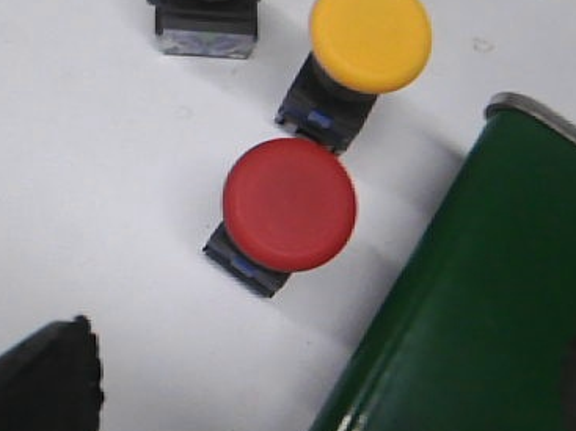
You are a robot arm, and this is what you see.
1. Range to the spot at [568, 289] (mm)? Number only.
228
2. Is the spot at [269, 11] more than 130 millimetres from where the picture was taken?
Yes.
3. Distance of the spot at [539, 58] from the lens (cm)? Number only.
31.8
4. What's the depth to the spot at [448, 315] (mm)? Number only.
221
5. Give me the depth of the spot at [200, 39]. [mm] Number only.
281
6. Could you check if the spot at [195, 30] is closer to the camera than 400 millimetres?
Yes.
